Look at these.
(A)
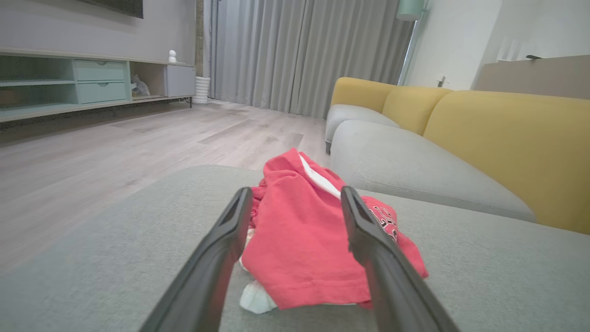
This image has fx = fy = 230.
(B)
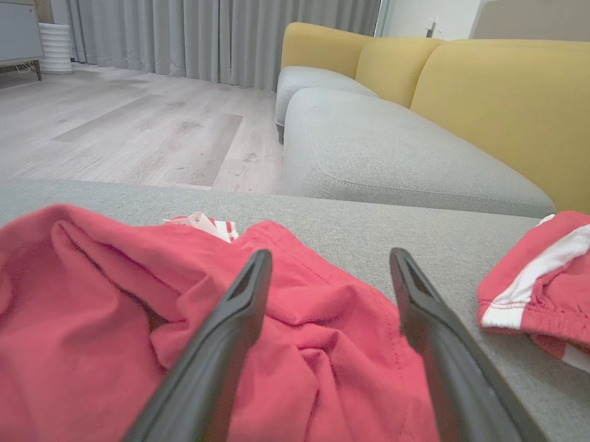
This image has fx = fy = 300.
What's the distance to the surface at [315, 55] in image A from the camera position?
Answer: Approx. 3.30 m.
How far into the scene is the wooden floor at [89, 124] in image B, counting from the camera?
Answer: Approx. 1.61 m.
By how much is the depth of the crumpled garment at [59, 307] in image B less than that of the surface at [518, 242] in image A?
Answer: 0.26 m.
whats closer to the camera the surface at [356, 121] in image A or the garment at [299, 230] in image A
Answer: The garment at [299, 230] in image A.
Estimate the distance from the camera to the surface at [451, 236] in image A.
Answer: Approx. 0.34 m.
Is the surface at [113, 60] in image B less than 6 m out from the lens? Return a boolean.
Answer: True
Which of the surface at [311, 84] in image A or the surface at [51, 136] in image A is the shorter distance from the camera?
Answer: The surface at [51, 136] in image A.
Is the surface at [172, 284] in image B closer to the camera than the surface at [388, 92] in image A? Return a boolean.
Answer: True
